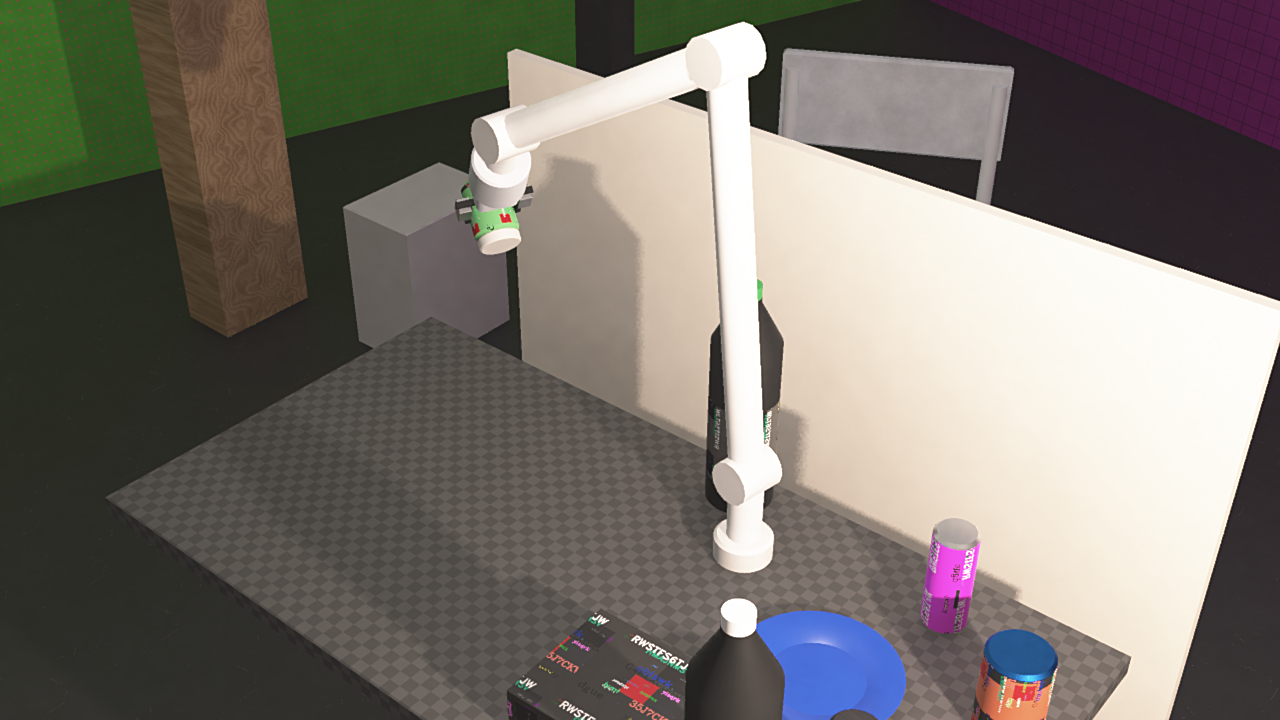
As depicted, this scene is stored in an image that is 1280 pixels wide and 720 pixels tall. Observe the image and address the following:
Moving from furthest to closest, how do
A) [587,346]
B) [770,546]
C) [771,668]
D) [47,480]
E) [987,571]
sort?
1. [47,480]
2. [587,346]
3. [987,571]
4. [770,546]
5. [771,668]

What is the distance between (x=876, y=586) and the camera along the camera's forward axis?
1725mm

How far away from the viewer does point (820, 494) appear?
2.14 m

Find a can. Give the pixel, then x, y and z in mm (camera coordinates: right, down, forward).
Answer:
[950,575], at (342, 238, 1606)

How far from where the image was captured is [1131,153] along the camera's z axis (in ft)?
14.16

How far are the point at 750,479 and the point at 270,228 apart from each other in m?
2.07

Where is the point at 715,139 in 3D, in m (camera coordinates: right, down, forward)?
(0.078, -0.226, 1.495)

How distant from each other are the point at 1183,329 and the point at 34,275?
9.751 feet

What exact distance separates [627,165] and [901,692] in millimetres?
888

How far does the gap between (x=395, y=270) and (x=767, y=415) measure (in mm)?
1632

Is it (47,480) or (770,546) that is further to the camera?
(47,480)

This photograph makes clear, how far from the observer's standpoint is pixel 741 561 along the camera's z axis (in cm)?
172.9

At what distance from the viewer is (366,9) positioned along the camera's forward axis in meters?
4.33

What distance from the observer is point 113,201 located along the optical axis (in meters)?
4.03

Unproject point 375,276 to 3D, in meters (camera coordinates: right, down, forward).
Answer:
(-0.595, -0.188, 3.275)

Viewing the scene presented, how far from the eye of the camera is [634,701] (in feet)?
4.88

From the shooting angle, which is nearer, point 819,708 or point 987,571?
point 819,708

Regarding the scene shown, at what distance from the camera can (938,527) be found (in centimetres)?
160.9
